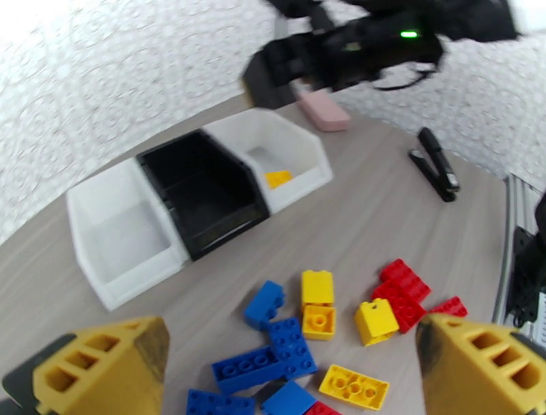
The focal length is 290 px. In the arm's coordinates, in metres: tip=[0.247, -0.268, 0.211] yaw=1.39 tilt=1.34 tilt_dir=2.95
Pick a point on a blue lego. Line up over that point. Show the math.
Blue lego: at (268, 300)
Going straight down, the gripper lands at: (280, 400)
Gap right in the image: about -0.012 m
Gap up in the image: about 0.106 m
Image right, in the arm's axes = (cos(yaw), sin(yaw)) = (cos(1.39), sin(1.39)) = (0.180, 0.984)
Image up, in the arm's axes = (-sin(yaw), cos(yaw)) = (-0.984, 0.180)
Move = gap right * image right + gap up * image up = -0.012 * (0.180, 0.984) + 0.106 * (-0.984, 0.180) = (-0.106, 0.007) m
Target = tip + move = (0.247, -0.268) + (-0.106, 0.007) = (0.141, -0.261) m
Length of the move = sqrt((-0.106)^2 + 0.007^2) = 0.106 m
Lined up to begin with (within 0.02 m)? 0.106 >= 0.02, so no
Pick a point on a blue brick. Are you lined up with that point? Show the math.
Blue brick: at (291, 347)
Going straight down, the gripper lands at: (280, 400)
Gap right in the image: about 0.011 m
Gap up in the image: about 0.058 m
Image right, in the arm's axes = (cos(yaw), sin(yaw)) = (cos(1.39), sin(1.39)) = (0.180, 0.984)
Image up, in the arm's axes = (-sin(yaw), cos(yaw)) = (-0.984, 0.180)
Move = gap right * image right + gap up * image up = 0.011 * (0.180, 0.984) + 0.058 * (-0.984, 0.180) = (-0.055, 0.021) m
Target = tip + move = (0.247, -0.268) + (-0.055, 0.021) = (0.192, -0.247) m
Length of the move = sqrt((-0.055)^2 + 0.021^2) = 0.059 m
Lined up (within 0.02 m)? 0.059 >= 0.02, so no
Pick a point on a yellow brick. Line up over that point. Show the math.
Yellow brick: at (376, 321)
Going straight down, the gripper lands at: (280, 400)
Gap right in the image: about 0.098 m
Gap up in the image: about 0.078 m
Image right, in the arm's axes = (cos(yaw), sin(yaw)) = (cos(1.39), sin(1.39)) = (0.180, 0.984)
Image up, in the arm's axes = (-sin(yaw), cos(yaw)) = (-0.984, 0.180)
Move = gap right * image right + gap up * image up = 0.098 * (0.180, 0.984) + 0.078 * (-0.984, 0.180) = (-0.059, 0.110) m
Target = tip + move = (0.247, -0.268) + (-0.059, 0.110) = (0.188, -0.158) m
Length of the move = sqrt((-0.059)^2 + 0.110^2) = 0.125 m
Lined up to begin with (within 0.02 m)? 0.125 >= 0.02, so no
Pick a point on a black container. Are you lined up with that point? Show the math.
Black container: at (209, 192)
Going straight down, the gripper lands at: (280, 400)
Gap right in the image: about -0.111 m
Gap up in the image: about 0.297 m
Image right, in the arm's axes = (cos(yaw), sin(yaw)) = (cos(1.39), sin(1.39)) = (0.180, 0.984)
Image up, in the arm's axes = (-sin(yaw), cos(yaw)) = (-0.984, 0.180)
Move = gap right * image right + gap up * image up = -0.111 * (0.180, 0.984) + 0.297 * (-0.984, 0.180) = (-0.312, -0.056) m
Target = tip + move = (0.247, -0.268) + (-0.312, -0.056) = (-0.065, -0.324) m
Length of the move = sqrt((-0.312)^2 + (-0.056)^2) = 0.317 m
Lined up (within 0.02 m)? 0.317 >= 0.02, so no
